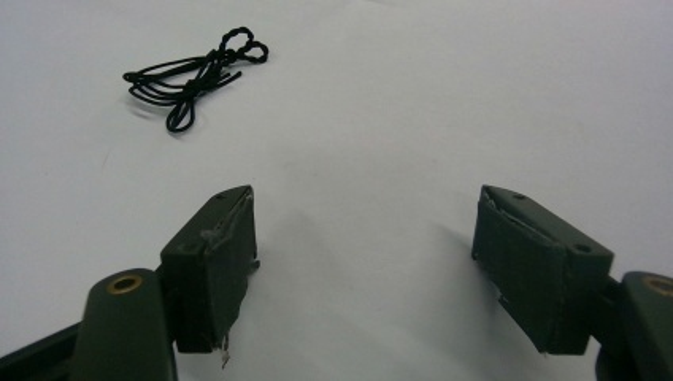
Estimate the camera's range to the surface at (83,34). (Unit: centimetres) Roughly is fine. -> Looks like 20 centimetres.
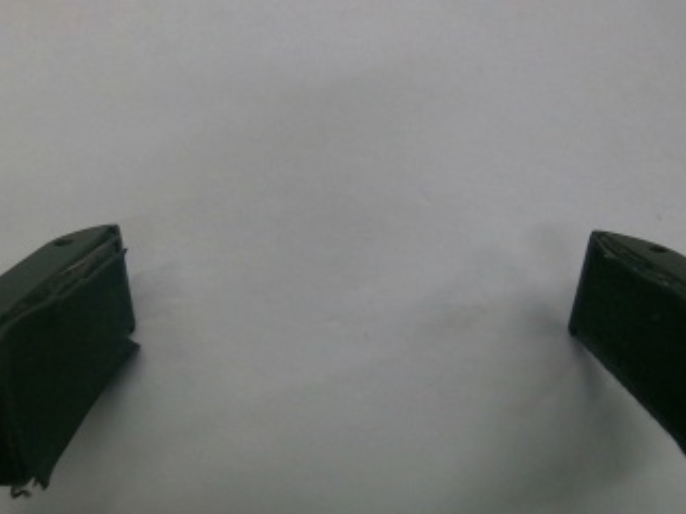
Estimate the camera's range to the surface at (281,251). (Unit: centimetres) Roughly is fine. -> Looks like 11 centimetres.
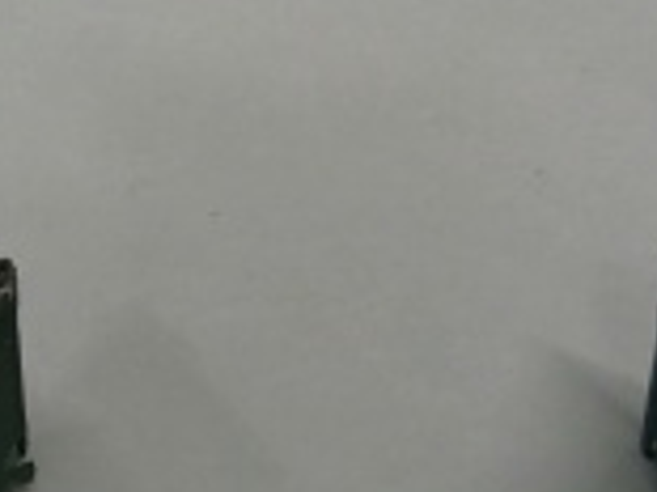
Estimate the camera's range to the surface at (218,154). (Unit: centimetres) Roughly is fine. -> Looks like 13 centimetres.
